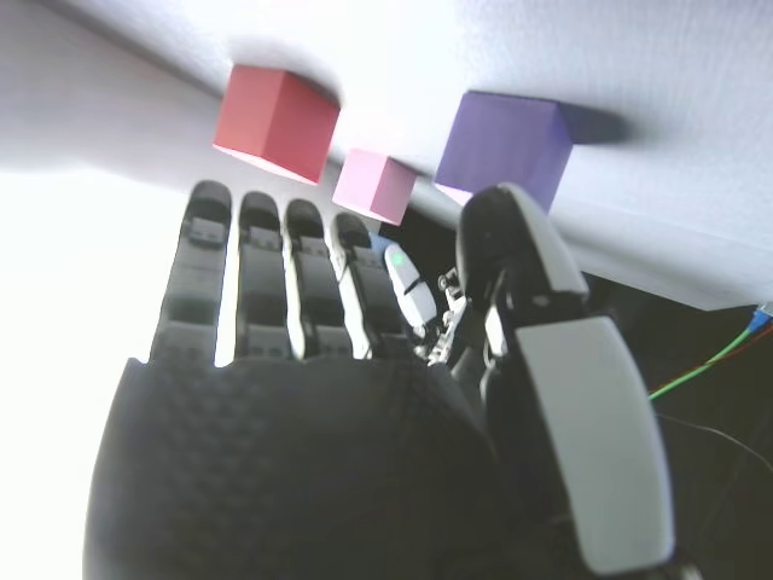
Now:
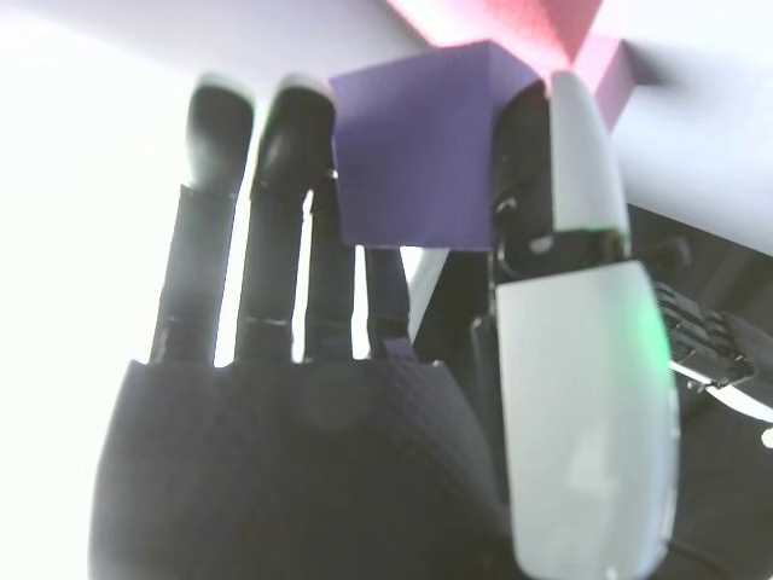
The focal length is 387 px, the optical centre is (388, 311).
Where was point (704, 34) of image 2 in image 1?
[399, 151]
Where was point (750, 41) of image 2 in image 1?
[414, 154]
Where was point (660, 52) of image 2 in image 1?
[397, 157]
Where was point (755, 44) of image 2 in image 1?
[416, 155]
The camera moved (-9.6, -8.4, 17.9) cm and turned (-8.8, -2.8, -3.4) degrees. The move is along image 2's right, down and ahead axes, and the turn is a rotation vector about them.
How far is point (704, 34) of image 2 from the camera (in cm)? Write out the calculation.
In image 1: (399, 151)
Lens distortion: too large to triangulate
Depth ≈ 15.0 cm
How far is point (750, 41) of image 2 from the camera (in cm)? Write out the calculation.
In image 1: (414, 154)
Lens distortion: too large to triangulate
Depth ≈ 14.2 cm
